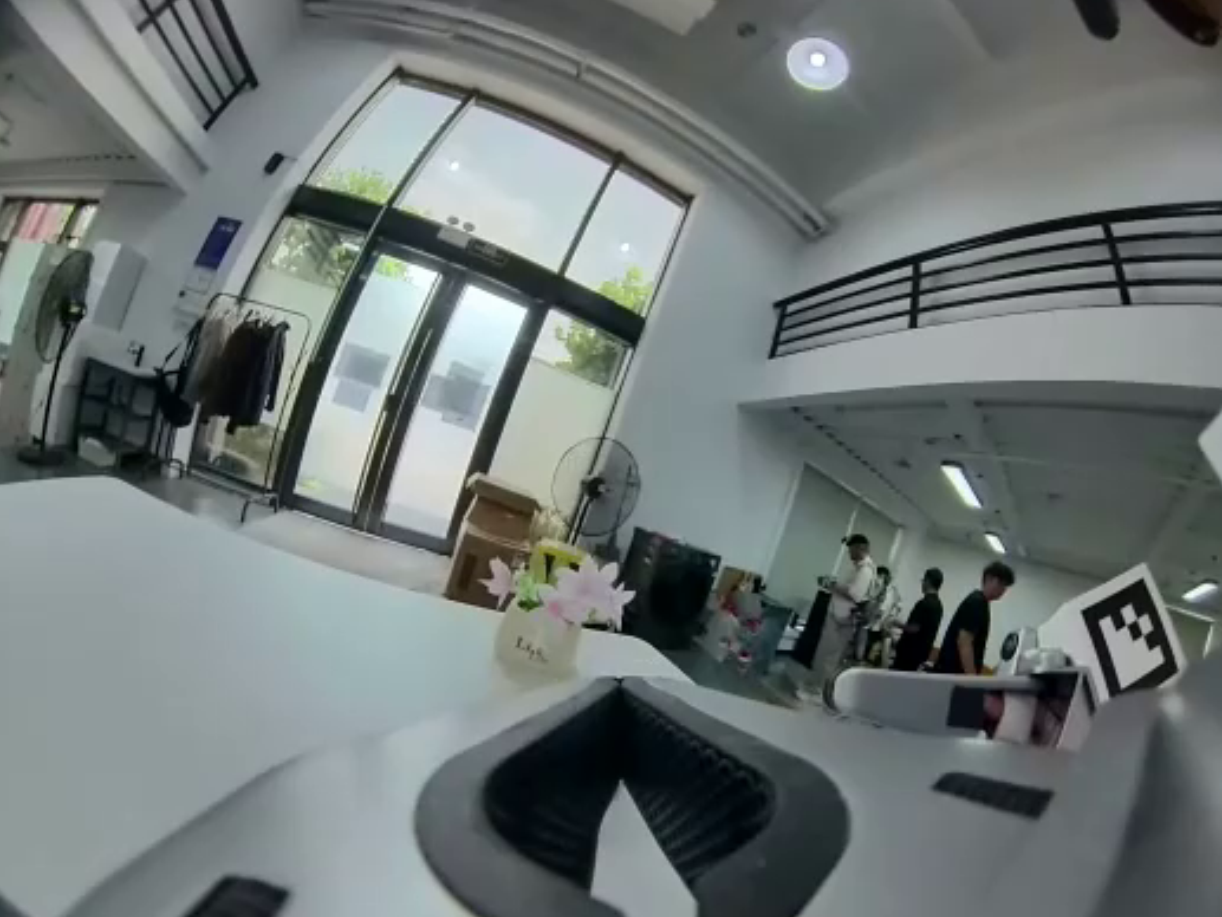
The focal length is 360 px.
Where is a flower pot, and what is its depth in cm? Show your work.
Position in the image: (544, 648)
Endpoints: (500, 630), (578, 649)
Apparent span = √((578 − 500)² + (649 − 630)²) = 80 px
Actual span ≈ 11.5 cm
Distance from the camera = focal length × actual span ÷ apparent span = 360 × 11.5 ÷ 80 = 51.8 cm
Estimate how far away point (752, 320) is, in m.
3.441
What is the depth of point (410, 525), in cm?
285.0
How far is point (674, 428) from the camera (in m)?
3.288
